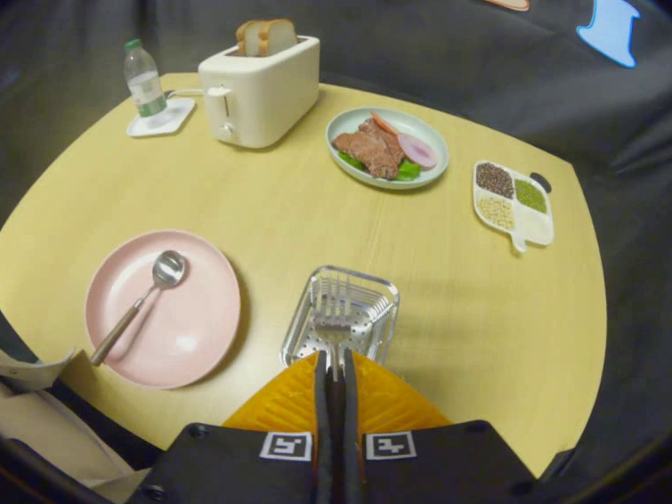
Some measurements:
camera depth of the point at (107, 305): 11 inches.
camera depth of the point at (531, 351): 12 inches.
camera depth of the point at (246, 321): 12 inches.
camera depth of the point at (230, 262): 13 inches.
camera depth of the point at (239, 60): 12 inches.
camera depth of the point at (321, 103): 21 inches.
